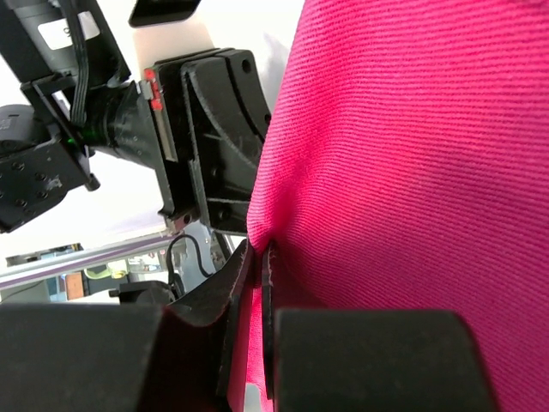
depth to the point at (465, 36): 95mm
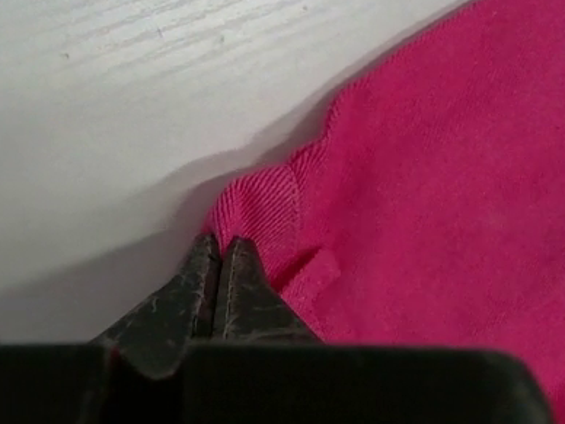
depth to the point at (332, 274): 176mm
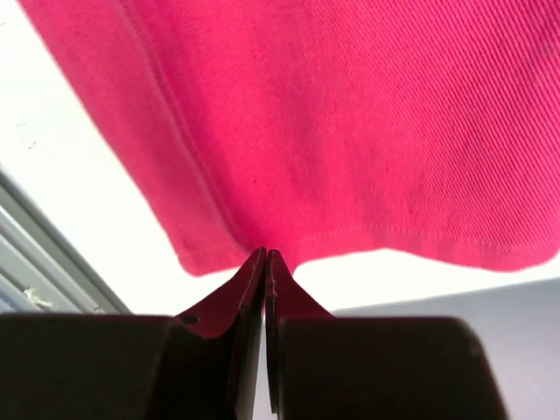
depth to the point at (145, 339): 32mm
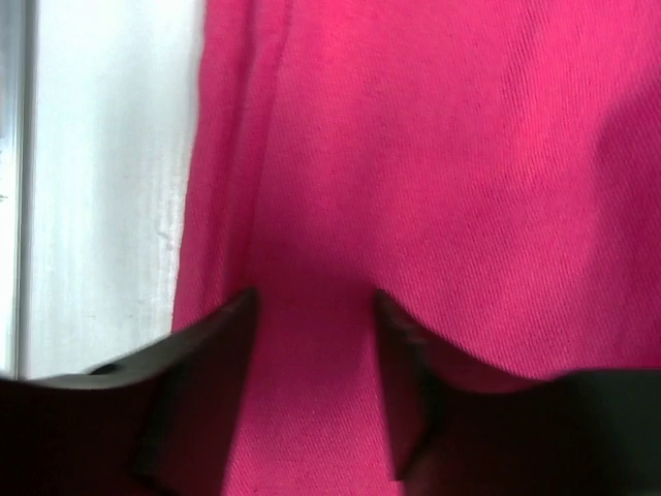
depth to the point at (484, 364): 83mm
